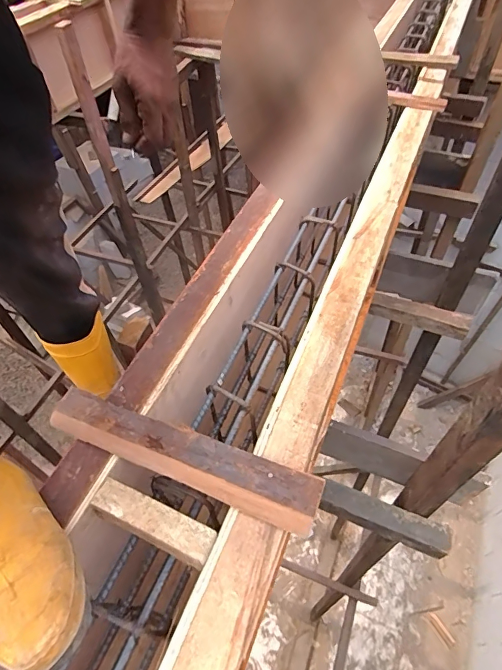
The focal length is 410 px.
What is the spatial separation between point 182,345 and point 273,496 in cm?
25.8

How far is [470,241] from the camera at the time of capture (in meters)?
0.993

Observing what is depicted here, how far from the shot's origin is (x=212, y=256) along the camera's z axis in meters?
0.725

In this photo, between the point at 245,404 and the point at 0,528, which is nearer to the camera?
the point at 0,528

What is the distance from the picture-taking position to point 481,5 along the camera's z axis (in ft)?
5.565

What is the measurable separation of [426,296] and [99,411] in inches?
38.30

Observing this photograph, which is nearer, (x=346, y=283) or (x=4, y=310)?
(x=346, y=283)

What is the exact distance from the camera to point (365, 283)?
686 millimetres

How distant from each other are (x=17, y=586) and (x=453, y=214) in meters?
1.619

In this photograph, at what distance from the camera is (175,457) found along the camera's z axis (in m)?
0.493

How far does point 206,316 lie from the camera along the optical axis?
25.69 inches

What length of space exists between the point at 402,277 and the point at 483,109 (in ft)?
3.218

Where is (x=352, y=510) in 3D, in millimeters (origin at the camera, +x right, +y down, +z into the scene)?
(206, 357, 829)

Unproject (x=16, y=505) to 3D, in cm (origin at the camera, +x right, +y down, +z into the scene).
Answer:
(-24.8, 18.0, 43.2)

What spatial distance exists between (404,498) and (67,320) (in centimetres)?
74.8

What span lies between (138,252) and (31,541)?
226.0 centimetres

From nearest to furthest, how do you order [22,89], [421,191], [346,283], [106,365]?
1. [22,89]
2. [346,283]
3. [106,365]
4. [421,191]

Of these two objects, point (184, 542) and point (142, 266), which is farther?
point (142, 266)

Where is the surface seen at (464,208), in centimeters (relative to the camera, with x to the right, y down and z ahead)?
(76.5, -45.2, 145.1)

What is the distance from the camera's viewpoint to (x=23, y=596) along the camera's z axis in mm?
379

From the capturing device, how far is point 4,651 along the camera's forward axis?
35.7 centimetres

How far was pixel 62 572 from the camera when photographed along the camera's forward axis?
1.297 feet

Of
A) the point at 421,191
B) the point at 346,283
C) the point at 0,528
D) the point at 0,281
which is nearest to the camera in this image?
the point at 0,528
